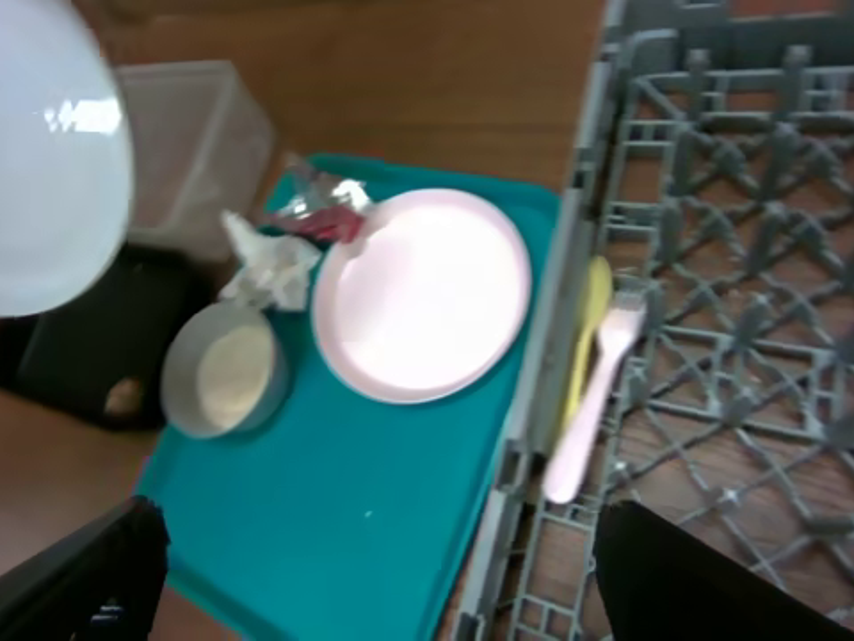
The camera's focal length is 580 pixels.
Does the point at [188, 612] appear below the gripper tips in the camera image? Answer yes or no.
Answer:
Yes
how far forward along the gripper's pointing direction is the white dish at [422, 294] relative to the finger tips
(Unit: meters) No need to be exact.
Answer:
0.38 meters
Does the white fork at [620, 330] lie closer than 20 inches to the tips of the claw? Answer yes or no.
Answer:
Yes
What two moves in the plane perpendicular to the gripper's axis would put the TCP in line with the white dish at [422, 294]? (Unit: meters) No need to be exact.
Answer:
0.03 meters right; 0.11 meters down
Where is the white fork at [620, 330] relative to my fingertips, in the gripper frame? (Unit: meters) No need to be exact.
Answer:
0.16 meters right; 0.10 meters down; 0.27 meters forward
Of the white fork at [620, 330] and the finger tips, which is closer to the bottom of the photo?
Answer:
The finger tips
